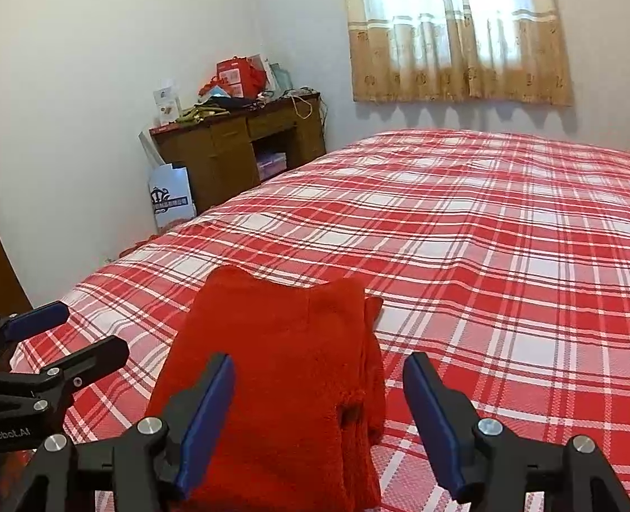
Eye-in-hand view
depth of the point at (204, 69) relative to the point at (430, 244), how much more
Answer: 171 cm
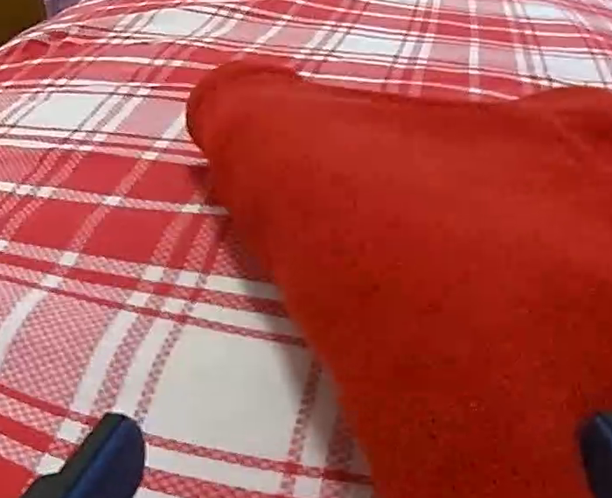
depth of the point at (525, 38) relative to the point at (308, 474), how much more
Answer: 29 cm
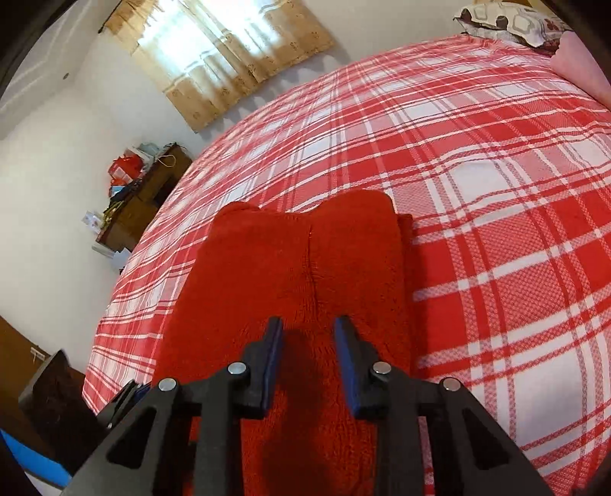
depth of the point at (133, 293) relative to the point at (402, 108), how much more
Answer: 19 cm
